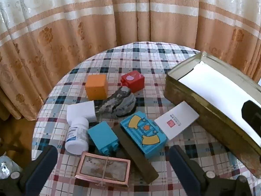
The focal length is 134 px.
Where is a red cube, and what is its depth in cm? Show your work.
Location: (133, 80)
Opposite edges: (123, 86), (144, 76)
Size in pixels = √((144 − 123)² + (86 − 76)²) = 23 px
True size ≈ 4.7 cm
Distance = focal length × true size / size in pixels = 134 × 4.7 / 23 = 27.4 cm
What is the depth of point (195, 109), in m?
0.208
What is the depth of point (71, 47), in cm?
59.7
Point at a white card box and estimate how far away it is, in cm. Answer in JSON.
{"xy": [177, 123], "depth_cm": 19.0}
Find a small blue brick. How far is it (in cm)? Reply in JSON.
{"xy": [103, 138], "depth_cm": 18.5}
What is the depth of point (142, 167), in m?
0.158
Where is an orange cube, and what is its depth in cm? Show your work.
Location: (96, 87)
Opposite edges: (95, 74), (97, 100)
Size in pixels = √((97 − 95)² + (100 − 74)²) = 26 px
True size ≈ 5.3 cm
Distance = focal length × true size / size in pixels = 134 × 5.3 / 26 = 27.3 cm
